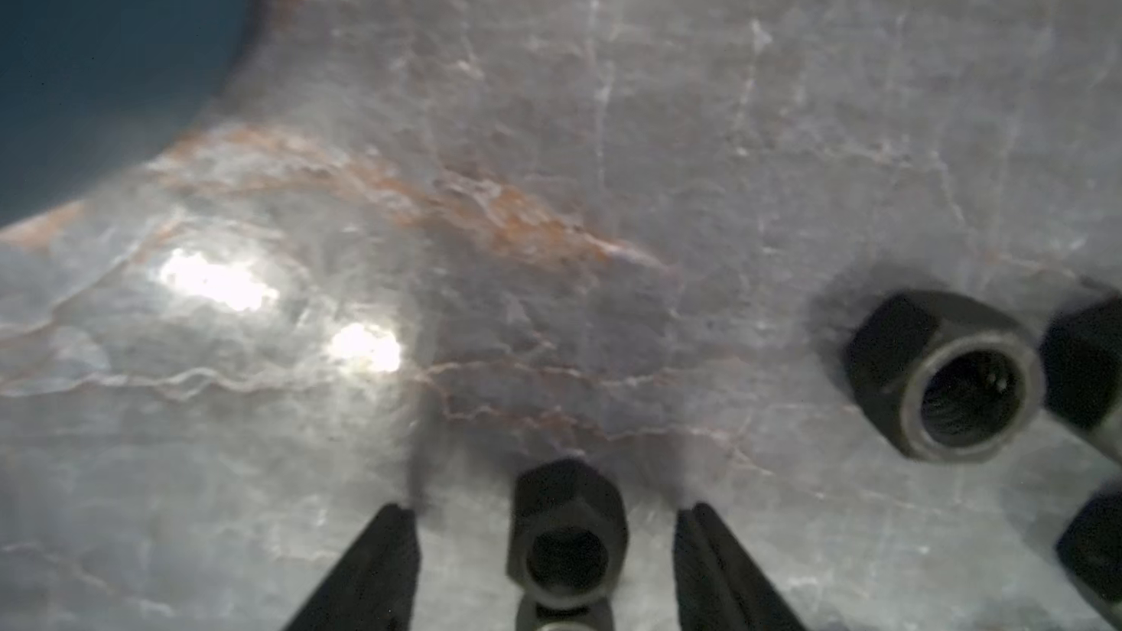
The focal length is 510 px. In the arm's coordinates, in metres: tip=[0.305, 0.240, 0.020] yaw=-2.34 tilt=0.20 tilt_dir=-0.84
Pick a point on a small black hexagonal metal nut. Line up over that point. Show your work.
Small black hexagonal metal nut: at (570, 523)
Spot straight below the gripper: (541, 541)
Offset right in the image: about 0.006 m
Offset up in the image: about 0.008 m
Image right, in the arm's axes = (cos(yaw), sin(yaw)) = (cos(-2.34), sin(-2.34)) = (-0.696, -0.718)
Image up, in the arm's axes = (-sin(yaw), cos(yaw)) = (0.718, -0.696)
Move = offset right * image right + offset up * image up = 0.006 * (-0.696, -0.718) + 0.008 * (0.718, -0.696) = (0.002, -0.010) m
New position = tip + move = (0.305, 0.240) + (0.002, -0.010) = (0.307, 0.230) m
Distance to move = sqrt(0.002^2 + (-0.010)^2) = 0.010 m
Lined up already (within 0.02 m)? 0.010 < 0.02, so yes
